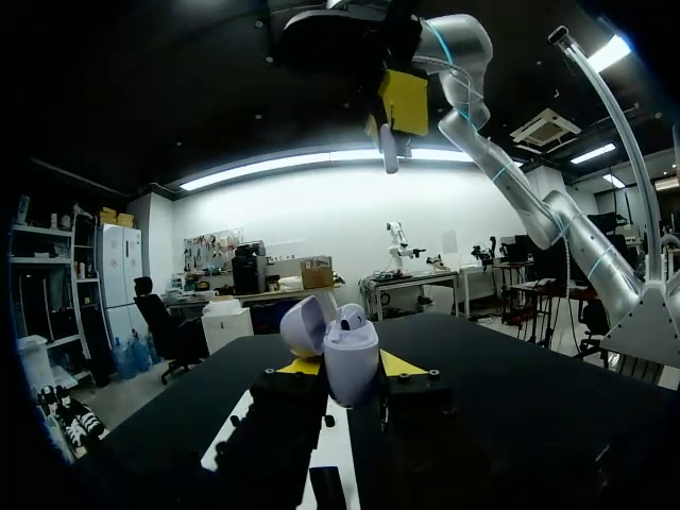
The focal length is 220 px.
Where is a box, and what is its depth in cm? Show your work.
Position in the image: (315, 268)
Edge pixels: (315, 256), (318, 287)
Apparent span = sqrt((318 - 315)^2 + (287 - 256)^2) = 31 px
Physical span: about 34.2 cm
Depth = focal length * physical span / apparent span = 220 * 34.2 / 31 = 242.7 cm
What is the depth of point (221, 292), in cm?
275.3
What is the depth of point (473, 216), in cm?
319.7
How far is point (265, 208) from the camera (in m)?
3.04
